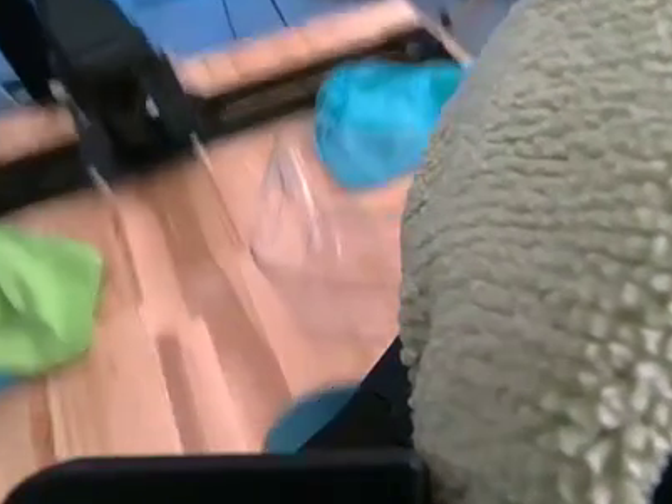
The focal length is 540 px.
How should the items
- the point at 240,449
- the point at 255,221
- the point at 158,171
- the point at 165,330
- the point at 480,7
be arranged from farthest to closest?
the point at 480,7, the point at 158,171, the point at 255,221, the point at 165,330, the point at 240,449

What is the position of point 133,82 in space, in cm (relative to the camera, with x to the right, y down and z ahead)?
(-19.6, -16.6, 55.4)

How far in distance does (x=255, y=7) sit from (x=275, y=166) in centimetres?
227.7

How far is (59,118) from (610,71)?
0.76m

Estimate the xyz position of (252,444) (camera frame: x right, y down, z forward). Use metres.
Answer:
(-0.062, 0.145, 0.419)

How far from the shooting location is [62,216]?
1.971 feet

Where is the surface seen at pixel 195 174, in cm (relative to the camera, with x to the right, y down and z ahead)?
(-15.2, -8.5, 61.7)

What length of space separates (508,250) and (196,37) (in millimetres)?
2666

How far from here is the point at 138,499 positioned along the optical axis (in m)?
0.04

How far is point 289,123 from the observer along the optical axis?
2.139 ft

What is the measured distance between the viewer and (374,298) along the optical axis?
48.3 centimetres

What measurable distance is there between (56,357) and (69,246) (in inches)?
4.27

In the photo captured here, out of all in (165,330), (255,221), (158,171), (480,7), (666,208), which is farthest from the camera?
(480,7)

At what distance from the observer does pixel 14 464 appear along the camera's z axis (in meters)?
0.43

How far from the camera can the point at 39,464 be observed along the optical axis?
0.43m

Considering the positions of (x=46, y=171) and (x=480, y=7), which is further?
(x=480, y=7)

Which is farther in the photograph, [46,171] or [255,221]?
[46,171]

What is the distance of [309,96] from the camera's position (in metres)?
0.67

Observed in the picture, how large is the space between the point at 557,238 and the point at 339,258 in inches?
18.07

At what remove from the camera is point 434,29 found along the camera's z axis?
28.05 inches

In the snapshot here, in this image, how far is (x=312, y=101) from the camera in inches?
26.23

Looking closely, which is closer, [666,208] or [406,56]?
[666,208]

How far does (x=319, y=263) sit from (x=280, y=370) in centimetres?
11.2
